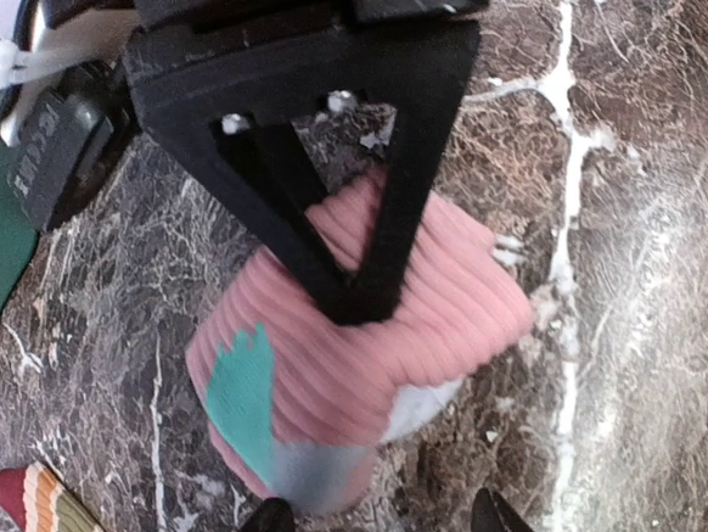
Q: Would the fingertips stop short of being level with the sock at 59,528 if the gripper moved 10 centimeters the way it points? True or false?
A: False
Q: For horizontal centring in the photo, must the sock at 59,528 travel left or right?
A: Right
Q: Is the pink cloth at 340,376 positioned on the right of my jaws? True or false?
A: False
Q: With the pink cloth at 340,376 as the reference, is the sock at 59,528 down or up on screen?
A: Down
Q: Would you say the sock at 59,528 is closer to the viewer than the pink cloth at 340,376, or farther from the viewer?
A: Farther
